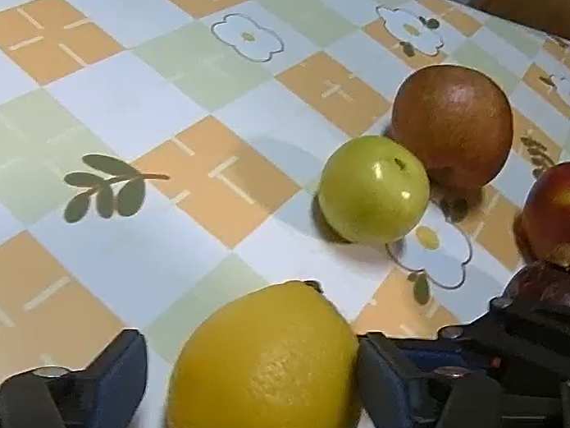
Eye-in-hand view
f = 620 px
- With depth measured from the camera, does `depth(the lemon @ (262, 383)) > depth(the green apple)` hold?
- No.
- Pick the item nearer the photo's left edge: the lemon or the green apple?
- The lemon.
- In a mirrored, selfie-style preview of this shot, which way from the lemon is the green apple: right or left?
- Left.
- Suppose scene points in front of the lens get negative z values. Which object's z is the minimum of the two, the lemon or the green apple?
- The green apple.
